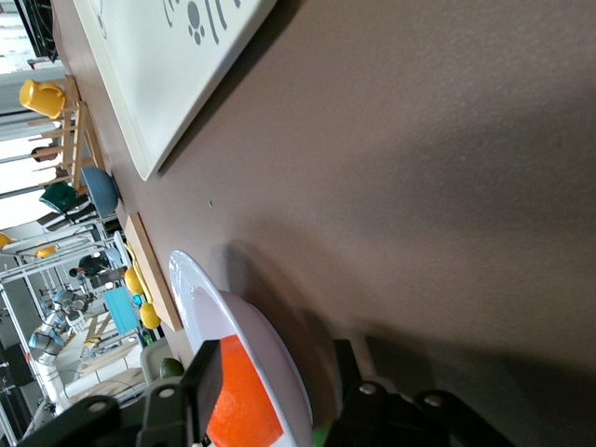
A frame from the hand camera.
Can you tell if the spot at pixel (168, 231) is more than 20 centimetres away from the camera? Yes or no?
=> yes
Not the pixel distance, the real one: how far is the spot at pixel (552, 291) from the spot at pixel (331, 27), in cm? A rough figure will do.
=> around 9 centimetres
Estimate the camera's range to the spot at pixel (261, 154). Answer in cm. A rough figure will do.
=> around 17 centimetres
